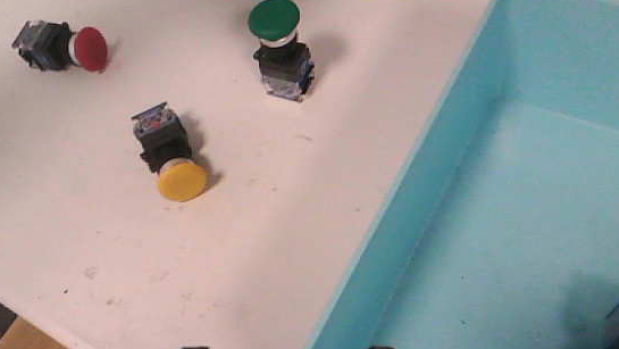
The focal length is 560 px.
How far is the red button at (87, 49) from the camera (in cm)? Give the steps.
Actual span ≈ 2.9 cm
Endpoints: (74, 49), (107, 49)
Span in the image = 107 − 74 = 33 px
Distance from the camera = focal length × actual span / span in the image = 560 × 2.9 / 33 = 49.2 cm
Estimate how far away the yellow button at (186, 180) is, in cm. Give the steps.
Actual span ≈ 3.8 cm
Endpoints: (158, 190), (205, 174)
Span in the image = √((205 − 158)² + (190 − 174)²) = 50 px
Distance from the camera = focal length × actual span / span in the image = 560 × 3.8 / 50 = 42.6 cm
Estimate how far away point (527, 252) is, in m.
0.369
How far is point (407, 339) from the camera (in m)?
0.358
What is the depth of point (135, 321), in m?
0.404
